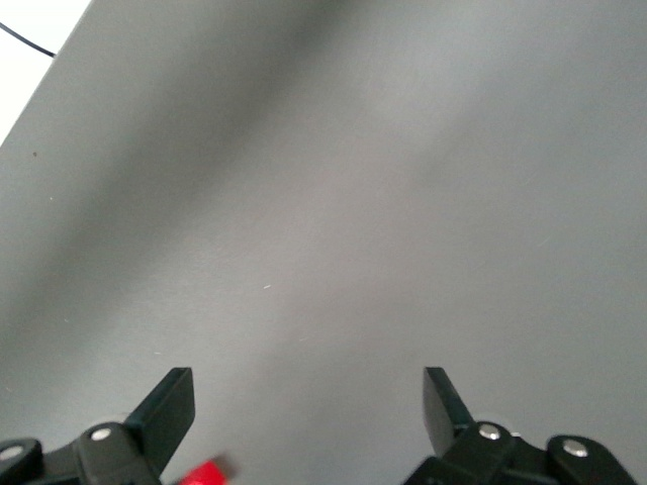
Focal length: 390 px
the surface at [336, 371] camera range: 42.8 cm
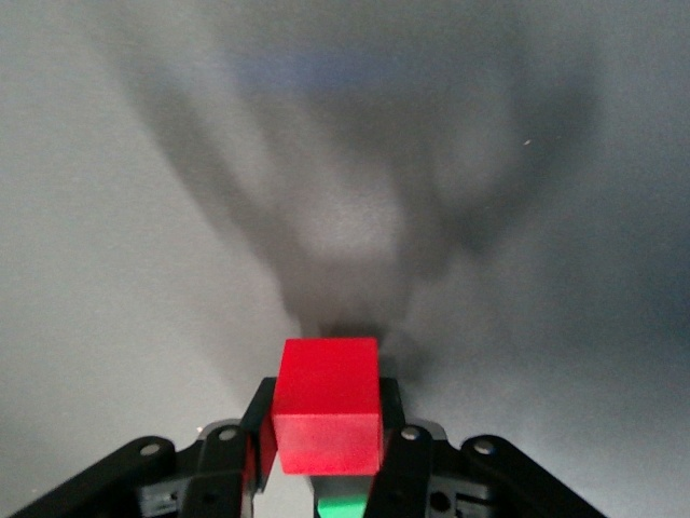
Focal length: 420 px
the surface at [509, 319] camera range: 16.9 cm
